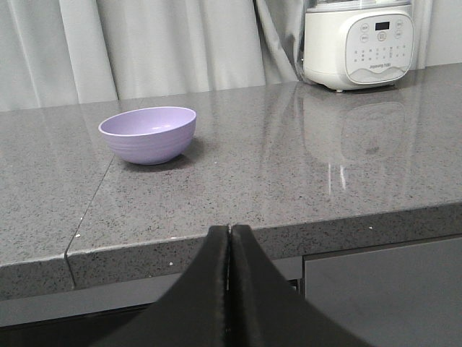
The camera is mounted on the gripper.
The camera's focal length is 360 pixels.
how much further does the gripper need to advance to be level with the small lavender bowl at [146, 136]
33 cm
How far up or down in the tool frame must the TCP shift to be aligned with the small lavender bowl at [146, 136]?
6 cm down
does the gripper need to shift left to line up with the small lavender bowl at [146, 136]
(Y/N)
Y
